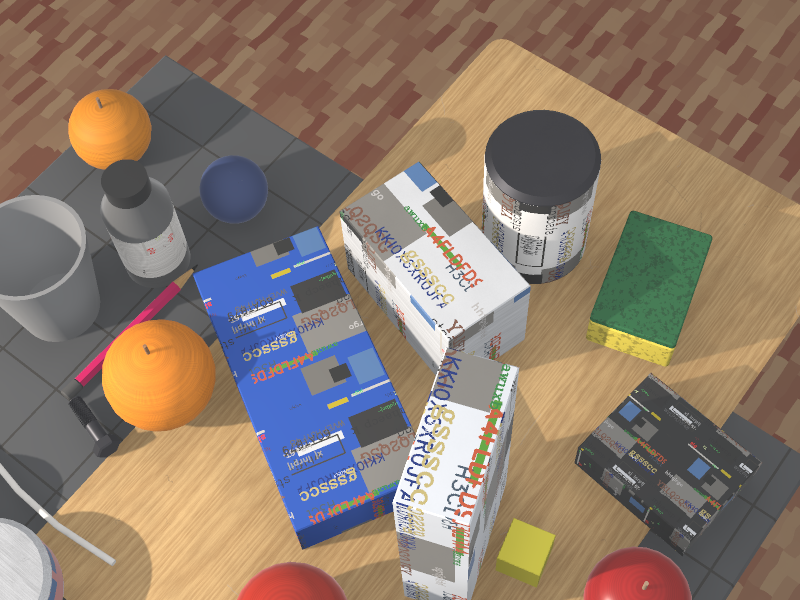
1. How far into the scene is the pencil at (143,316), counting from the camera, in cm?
roughly 86.1 cm
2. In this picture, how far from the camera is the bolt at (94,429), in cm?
roughly 81.7 cm
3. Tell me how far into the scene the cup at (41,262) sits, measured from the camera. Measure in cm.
roughly 87.1 cm
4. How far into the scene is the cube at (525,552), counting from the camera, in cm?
roughly 75.3 cm
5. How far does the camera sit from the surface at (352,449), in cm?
roughly 77.6 cm
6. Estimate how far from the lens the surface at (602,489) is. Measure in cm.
roughly 79.8 cm
